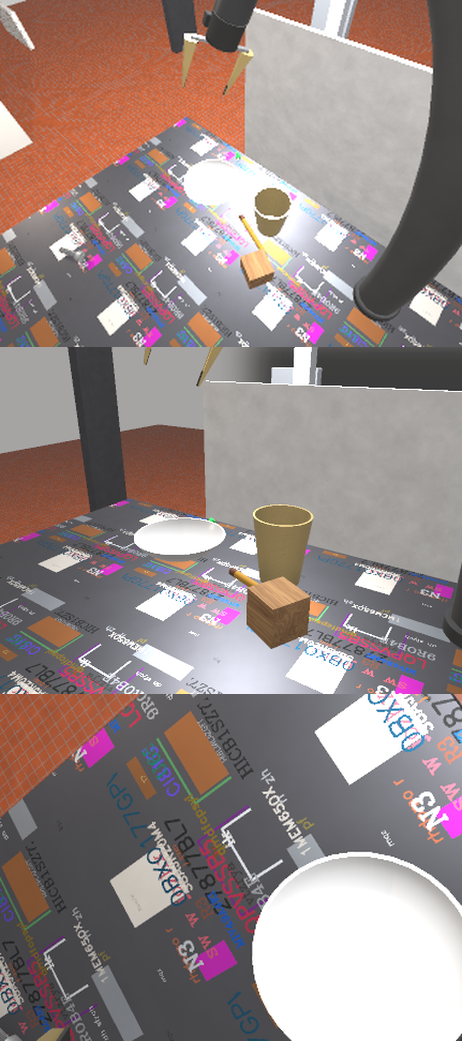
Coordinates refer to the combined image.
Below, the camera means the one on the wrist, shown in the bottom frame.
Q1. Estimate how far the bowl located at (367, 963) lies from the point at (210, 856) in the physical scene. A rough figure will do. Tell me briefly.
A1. Looks like 0.16 metres.

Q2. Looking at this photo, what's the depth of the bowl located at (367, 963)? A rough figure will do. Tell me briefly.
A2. 0.38 metres from the camera.

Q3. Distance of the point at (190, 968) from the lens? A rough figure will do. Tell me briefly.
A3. Around 0.44 metres.

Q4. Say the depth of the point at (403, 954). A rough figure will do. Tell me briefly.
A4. 0.38 metres from the camera.

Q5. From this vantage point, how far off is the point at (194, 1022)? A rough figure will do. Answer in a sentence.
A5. I'd say 0.44 metres.

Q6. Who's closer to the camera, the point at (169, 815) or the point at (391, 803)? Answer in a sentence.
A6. The point at (391, 803) sits closer.

